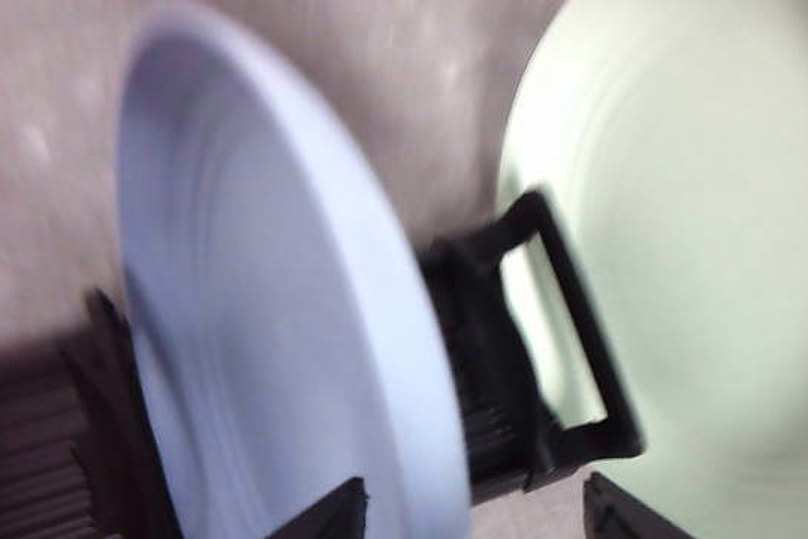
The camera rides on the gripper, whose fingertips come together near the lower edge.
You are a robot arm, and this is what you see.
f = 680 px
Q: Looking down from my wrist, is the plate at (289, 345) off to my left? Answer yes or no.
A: Yes.
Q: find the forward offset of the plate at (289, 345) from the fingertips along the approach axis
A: Roughly 3.4 inches.
